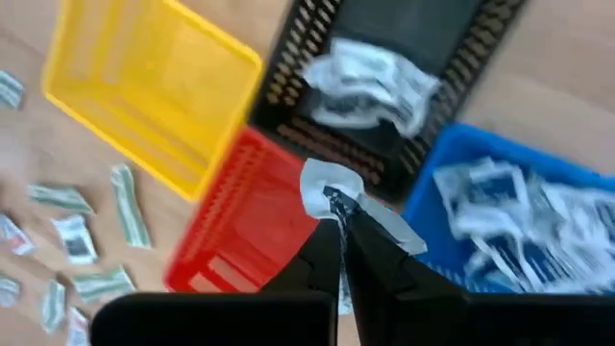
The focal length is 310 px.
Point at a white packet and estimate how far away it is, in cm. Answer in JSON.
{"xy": [71, 227], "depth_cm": 33.8}
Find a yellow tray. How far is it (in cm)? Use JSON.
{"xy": [152, 77], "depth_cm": 27.0}
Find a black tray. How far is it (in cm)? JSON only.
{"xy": [447, 33], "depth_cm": 20.3}
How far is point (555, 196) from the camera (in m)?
0.183
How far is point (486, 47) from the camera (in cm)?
16.6
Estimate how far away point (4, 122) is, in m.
0.334
